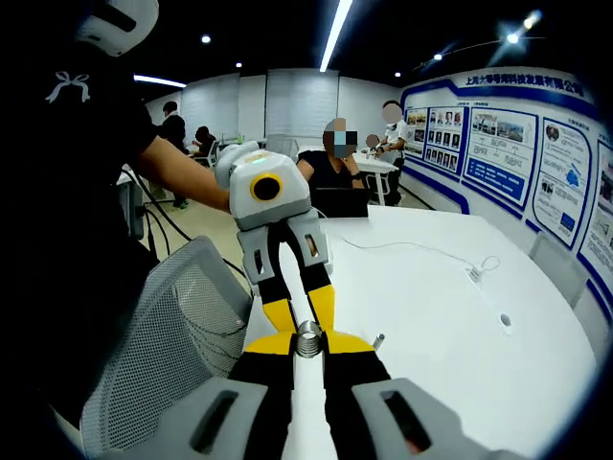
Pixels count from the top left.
Q1. If I'm looking through this camera, how far away is pixel [206, 116] in m?
A1. 3.70m

Q2. Of pixel [456, 107] and pixel [274, 103], which lies nearer to the camera?
A2. Pixel [456, 107]

Q3. For my depth test, please say which of pixel [320, 106] and pixel [219, 233] is the farther object.
A3. Pixel [320, 106]

Q4. Is pixel [232, 339] in excess of 0.2m from the lens? Answer yes or no.
A4. Yes

Q5. What's the distance to pixel [351, 88] from the camera position in m?
A5. 3.62m

